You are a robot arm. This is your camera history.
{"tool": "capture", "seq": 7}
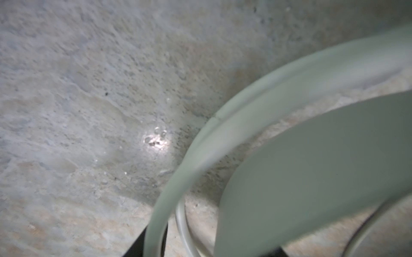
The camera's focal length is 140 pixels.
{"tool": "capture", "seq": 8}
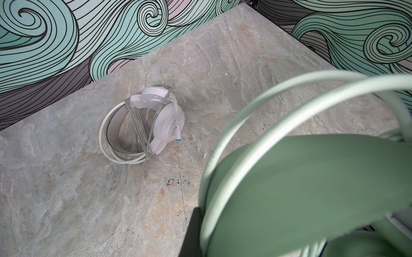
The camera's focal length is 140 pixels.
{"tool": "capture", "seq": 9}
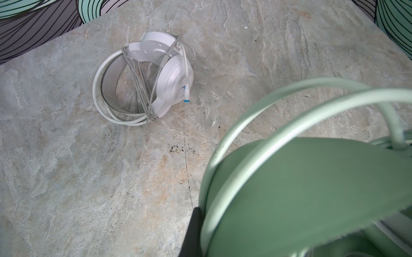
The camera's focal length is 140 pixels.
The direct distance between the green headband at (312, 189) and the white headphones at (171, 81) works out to 26 cm.
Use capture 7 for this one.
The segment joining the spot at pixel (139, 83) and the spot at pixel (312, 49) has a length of 8 cm.
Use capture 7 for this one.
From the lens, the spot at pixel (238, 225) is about 6 cm away.
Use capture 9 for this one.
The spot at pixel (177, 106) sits 36 cm from the camera.
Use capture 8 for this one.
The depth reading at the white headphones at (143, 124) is 43 cm.
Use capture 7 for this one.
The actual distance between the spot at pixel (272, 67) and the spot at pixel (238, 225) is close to 7 cm.
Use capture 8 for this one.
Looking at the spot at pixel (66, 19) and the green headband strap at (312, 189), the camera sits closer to the green headband strap at (312, 189).
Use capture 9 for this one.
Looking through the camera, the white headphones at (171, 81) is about 27 cm away.
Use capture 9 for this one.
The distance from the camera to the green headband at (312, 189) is 6 cm.
